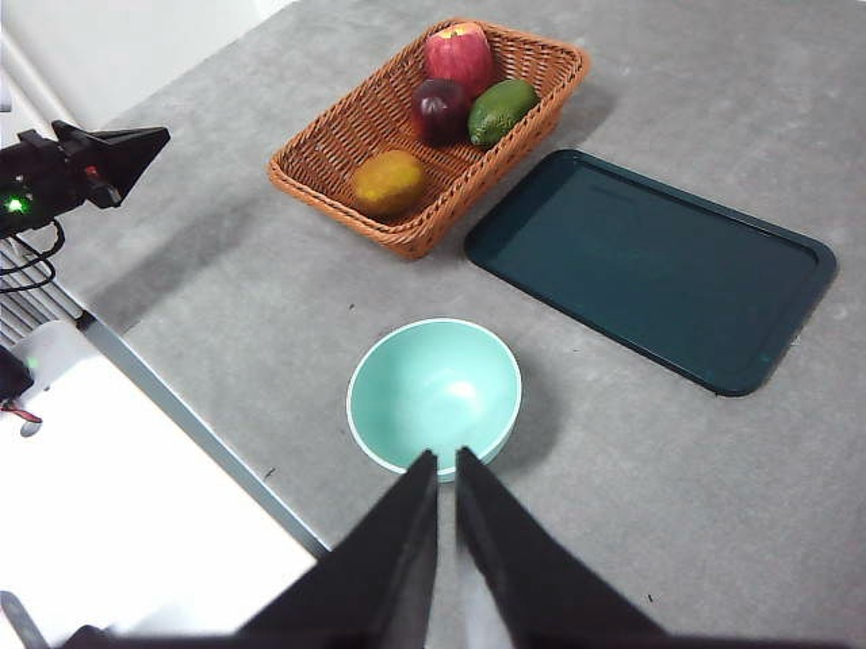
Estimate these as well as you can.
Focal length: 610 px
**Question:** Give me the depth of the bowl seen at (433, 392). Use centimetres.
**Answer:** About 46.4 centimetres.

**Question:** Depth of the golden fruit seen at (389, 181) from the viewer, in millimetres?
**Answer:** Around 541 millimetres.

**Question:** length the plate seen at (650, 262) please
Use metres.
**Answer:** Best guess, 0.269 metres.

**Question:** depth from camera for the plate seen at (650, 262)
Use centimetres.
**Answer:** Roughly 50.3 centimetres from the viewpoint.

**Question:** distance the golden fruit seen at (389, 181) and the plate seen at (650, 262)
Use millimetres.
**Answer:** approx 234 millimetres

